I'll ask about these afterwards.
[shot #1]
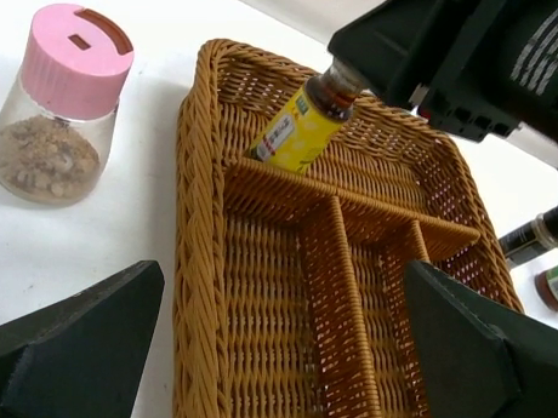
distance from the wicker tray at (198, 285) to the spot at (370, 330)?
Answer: Around 17.3 cm.
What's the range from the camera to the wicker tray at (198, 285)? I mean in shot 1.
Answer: Around 24.4 cm.
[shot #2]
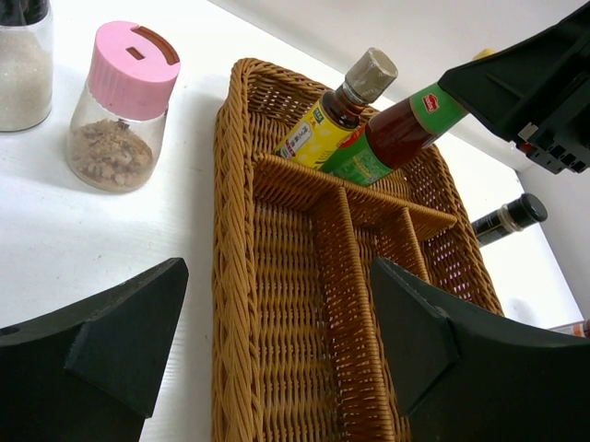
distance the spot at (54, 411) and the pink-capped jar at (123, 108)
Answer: Around 18.0 cm.
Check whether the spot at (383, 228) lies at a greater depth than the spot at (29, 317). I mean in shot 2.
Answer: Yes.
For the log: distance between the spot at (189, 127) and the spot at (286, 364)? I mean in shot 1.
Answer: Around 17.5 cm.
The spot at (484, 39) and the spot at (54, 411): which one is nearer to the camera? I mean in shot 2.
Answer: The spot at (54, 411).
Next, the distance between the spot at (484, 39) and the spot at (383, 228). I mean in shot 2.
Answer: Around 38.6 cm.
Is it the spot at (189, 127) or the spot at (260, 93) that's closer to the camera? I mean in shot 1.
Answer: The spot at (189, 127).
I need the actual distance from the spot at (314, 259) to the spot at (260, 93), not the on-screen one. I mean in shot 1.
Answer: Around 15.7 cm.
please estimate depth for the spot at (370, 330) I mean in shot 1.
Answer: Around 36.3 cm.
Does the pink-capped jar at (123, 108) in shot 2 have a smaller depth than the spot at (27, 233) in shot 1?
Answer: Yes.
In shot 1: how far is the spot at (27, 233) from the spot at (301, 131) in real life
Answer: Around 17.4 cm.
